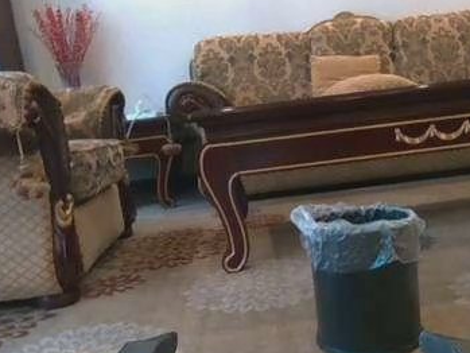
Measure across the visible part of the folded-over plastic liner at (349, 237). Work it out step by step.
Real size ≈ 22.5 cm
Opposite edges: (302, 237), (418, 237)
Apparent size = 418 - 302 = 116 px
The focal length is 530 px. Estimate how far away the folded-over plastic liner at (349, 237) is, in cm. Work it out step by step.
Distance = focal length · real size / apparent size = 530 · 22.5 / 116 = 102.8 cm
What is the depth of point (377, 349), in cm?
104.3
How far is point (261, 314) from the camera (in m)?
1.34
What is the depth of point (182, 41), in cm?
359.2
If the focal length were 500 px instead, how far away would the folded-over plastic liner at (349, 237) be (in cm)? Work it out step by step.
Distance = focal length · real size / apparent size = 500 · 22.5 / 116 = 97.0 cm
